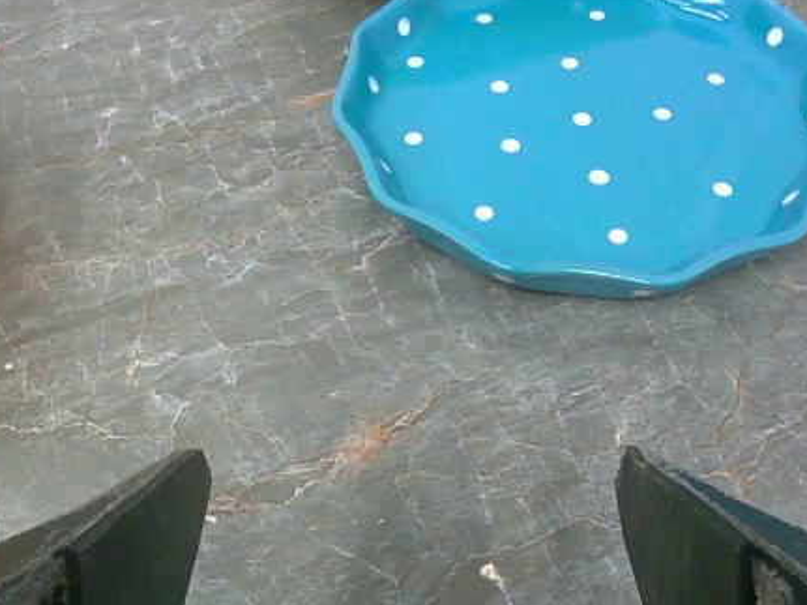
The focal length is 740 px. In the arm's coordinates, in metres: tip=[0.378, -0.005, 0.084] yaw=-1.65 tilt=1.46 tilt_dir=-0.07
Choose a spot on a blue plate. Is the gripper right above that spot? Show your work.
Blue plate: pixel (609, 120)
Spot straight below the gripper: (421, 580)
Offset right in the picture ≈ 0.077 m
Offset up in the picture ≈ 0.180 m
Picture right, in the arm's axes = (cos(yaw), sin(yaw)) = (cos(-1.65), sin(-1.65)) = (-0.079, -0.997)
Picture up, in the arm's axes = (-sin(yaw), cos(yaw)) = (0.997, -0.079)
Move = offset right × picture right + offset up × picture up = 0.077 × (-0.079, -0.997) + 0.180 × (0.997, -0.079) = (0.173, -0.091) m
Goal = tip + move = (0.378, -0.005) + (0.173, -0.091) = (0.551, -0.096) m
Length of the move = √(0.173² + (-0.091)²) = 0.195 m
Lined up (within 0.02 m)? 0.195 ≥ 0.02, so no
